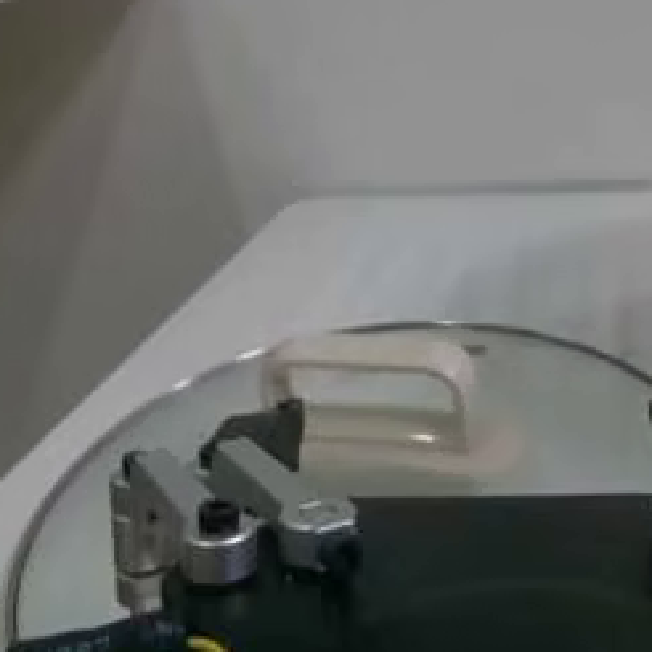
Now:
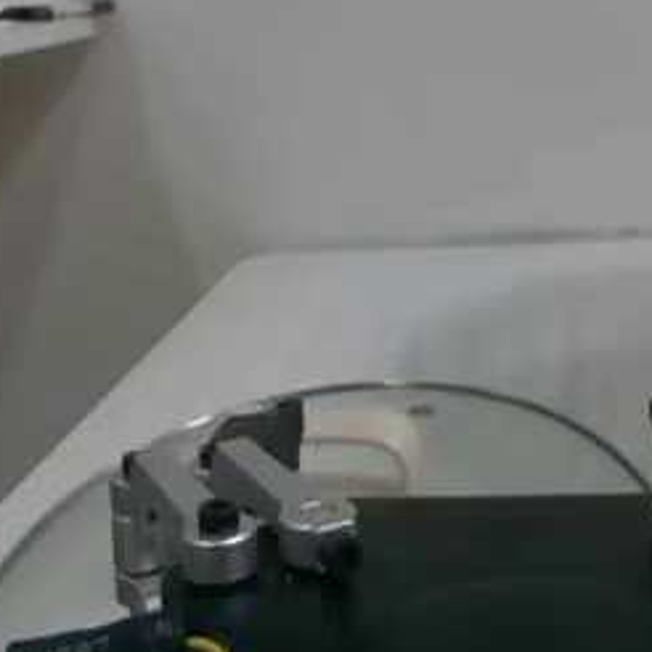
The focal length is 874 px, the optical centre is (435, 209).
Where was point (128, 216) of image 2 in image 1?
[177, 157]
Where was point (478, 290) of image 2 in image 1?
[527, 235]
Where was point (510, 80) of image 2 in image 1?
[564, 23]
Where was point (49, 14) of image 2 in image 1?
out of view
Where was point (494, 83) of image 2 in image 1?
[547, 26]
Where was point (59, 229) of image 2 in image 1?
[109, 169]
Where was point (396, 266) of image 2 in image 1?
[444, 210]
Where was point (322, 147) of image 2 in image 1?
[371, 89]
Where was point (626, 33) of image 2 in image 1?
out of view
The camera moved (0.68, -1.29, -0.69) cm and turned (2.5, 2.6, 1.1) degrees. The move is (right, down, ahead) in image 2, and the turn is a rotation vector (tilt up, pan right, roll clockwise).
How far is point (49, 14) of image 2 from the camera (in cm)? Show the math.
Same point in image 1: out of view, so can't triangulate
Depth by eye ≈ 65.6 cm
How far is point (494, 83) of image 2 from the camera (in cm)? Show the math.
Same point in image 1: (547, 26)
Lens distortion: small
Without the rotation = (547, 26) rotated by (-2.5, -2.6, -1.1) degrees = (503, 65)
Parallax in y = 65 - 83 = -18 px
Pixels from centre = 65 - 209 = -144 px
Depth = (focal length * move down - pixels from centre * move ahead) / parallax = (874 * (-1.29) - (-144) * (-0.69)) / (-18) = (-1127.46 - 99.36) / (-18) = -1226.82 / (-18) = 68.2 cm
